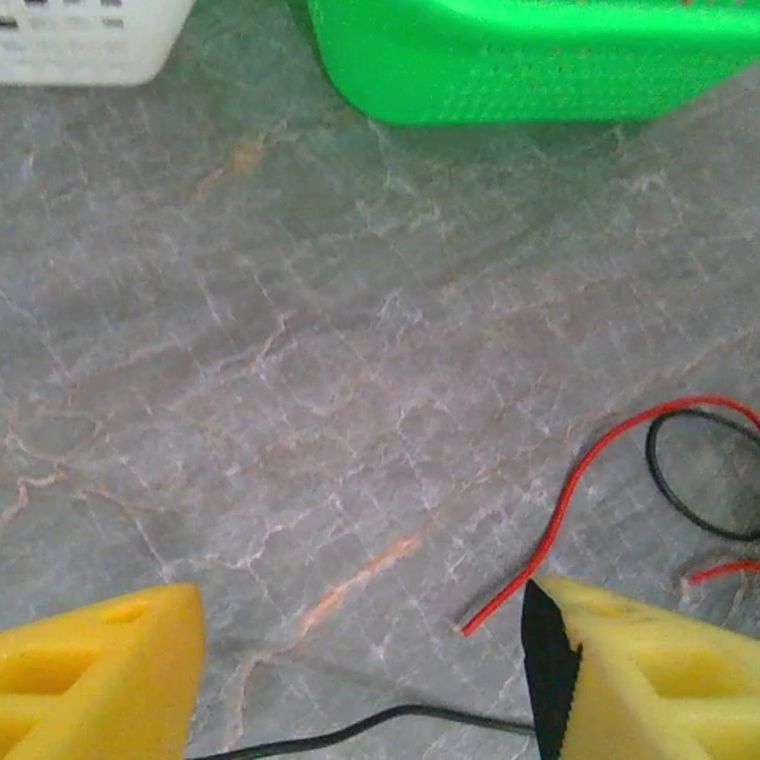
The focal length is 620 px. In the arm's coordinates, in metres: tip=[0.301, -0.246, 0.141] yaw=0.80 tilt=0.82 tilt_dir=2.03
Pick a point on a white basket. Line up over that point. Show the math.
White basket: at (11, 38)
Going straight down, the gripper lands at: (237, 594)
Gap right in the image ≈ -0.086 m
Gap up in the image ≈ 0.170 m
Image right, in the arm's axes = (cos(yaw), sin(yaw)) = (cos(0.80), sin(0.80)) = (0.697, 0.717)
Image up, in the arm's axes = (-sin(yaw), cos(yaw)) = (-0.717, 0.697)
Move = gap right * image right + gap up * image up = -0.086 * (0.697, 0.717) + 0.170 * (-0.717, 0.697) = (-0.182, 0.057) m
Target = tip + move = (0.301, -0.246) + (-0.182, 0.057) = (0.119, -0.189) m
Length of the move = sqrt((-0.182)^2 + 0.057^2) = 0.191 m
Already lined up (within 0.02 m)? 0.191 >= 0.02, so no
